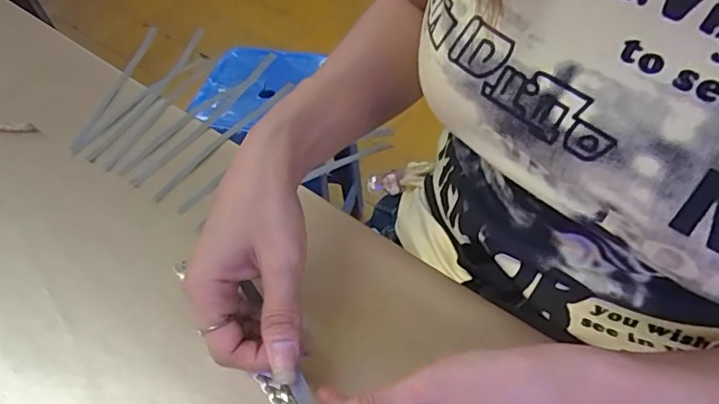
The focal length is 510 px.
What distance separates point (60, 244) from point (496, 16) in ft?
1.107

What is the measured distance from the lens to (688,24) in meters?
0.188

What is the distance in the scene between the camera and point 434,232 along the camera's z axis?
0.406 metres

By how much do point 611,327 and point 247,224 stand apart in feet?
0.716

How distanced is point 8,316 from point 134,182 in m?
0.139

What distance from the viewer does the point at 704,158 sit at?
0.635ft

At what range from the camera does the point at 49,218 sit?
384 millimetres

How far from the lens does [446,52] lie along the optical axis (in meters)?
0.252

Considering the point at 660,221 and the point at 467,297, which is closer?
the point at 660,221

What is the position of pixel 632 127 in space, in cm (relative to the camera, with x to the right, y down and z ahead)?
(9.8, -2.6, 20.6)

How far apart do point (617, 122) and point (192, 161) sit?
1.050ft

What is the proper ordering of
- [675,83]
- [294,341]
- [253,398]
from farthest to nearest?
[253,398] > [294,341] > [675,83]

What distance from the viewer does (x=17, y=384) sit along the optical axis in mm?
283

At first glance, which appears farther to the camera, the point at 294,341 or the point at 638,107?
the point at 294,341

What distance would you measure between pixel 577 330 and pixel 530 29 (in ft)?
0.594

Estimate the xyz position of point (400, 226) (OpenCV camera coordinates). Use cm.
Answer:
(3.2, 2.3, 43.9)

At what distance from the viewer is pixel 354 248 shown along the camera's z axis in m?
0.368

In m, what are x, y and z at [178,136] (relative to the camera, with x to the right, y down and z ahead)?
(-0.164, -0.058, 0.446)

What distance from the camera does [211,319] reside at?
0.253 m

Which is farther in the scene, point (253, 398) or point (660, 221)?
point (253, 398)

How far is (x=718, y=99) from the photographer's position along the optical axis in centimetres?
18.9

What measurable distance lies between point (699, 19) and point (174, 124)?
15.26 inches

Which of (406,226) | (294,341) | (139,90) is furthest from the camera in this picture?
(139,90)
